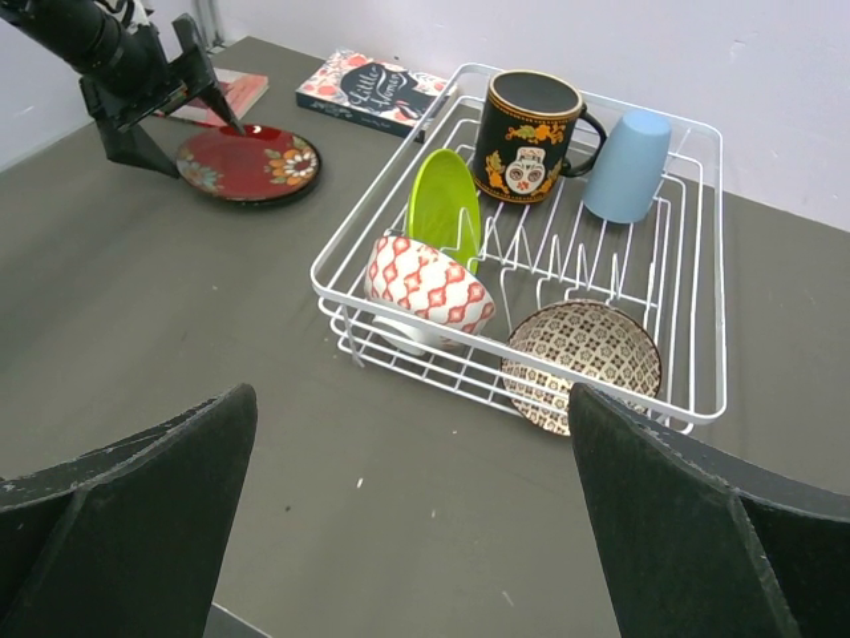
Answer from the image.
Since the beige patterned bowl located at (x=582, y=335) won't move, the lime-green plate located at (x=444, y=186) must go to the right in the image to meet it.
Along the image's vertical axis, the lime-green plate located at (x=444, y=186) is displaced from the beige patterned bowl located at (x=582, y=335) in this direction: up.
